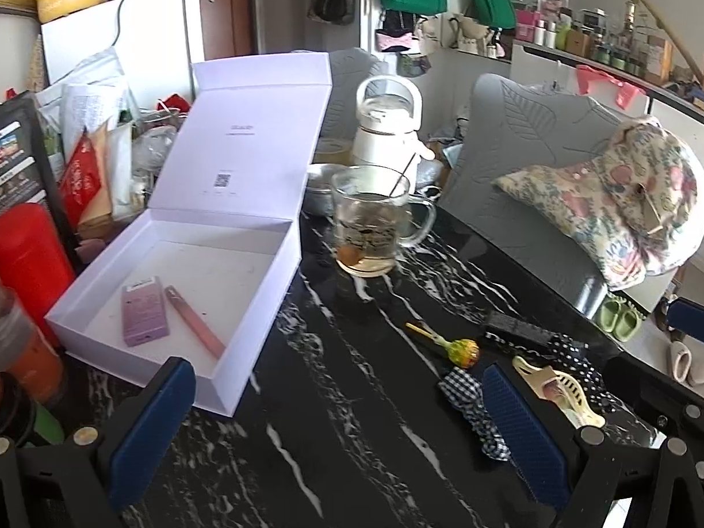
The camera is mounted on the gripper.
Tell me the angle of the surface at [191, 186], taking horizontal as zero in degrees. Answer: 34 degrees
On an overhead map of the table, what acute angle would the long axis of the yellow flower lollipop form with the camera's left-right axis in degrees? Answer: 32 degrees
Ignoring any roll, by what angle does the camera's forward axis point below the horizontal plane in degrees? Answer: 39 degrees
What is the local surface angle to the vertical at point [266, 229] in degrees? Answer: 0 degrees
